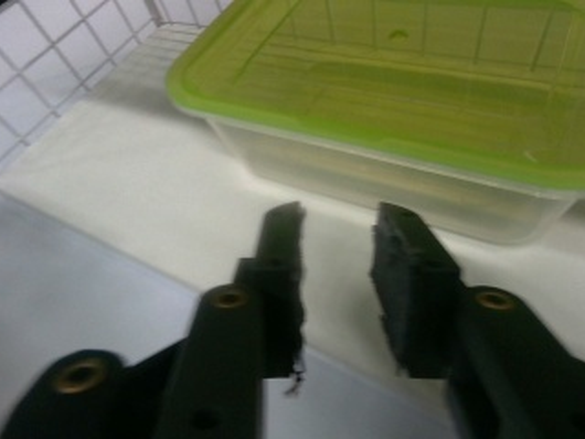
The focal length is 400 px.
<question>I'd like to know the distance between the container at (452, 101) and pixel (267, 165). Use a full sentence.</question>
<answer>The distance of the container at (452, 101) from pixel (267, 165) is about 91 mm.</answer>
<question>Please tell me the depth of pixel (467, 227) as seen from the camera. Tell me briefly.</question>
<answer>Looking through the camera, pixel (467, 227) is about 141 mm away.</answer>
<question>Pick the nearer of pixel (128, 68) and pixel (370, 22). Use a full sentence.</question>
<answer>Of pixel (370, 22) and pixel (128, 68), the one nearer the lens is pixel (370, 22).</answer>
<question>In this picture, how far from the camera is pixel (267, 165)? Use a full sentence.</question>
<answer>The distance between the camera and pixel (267, 165) comes out to 169 mm.</answer>
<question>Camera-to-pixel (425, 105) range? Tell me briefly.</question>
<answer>The camera sees pixel (425, 105) at a depth of 184 mm.</answer>
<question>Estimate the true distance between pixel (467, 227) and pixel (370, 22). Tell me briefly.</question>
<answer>Pixel (467, 227) and pixel (370, 22) are 130 mm apart.</answer>
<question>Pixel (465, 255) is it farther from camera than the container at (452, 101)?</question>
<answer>Nope</answer>
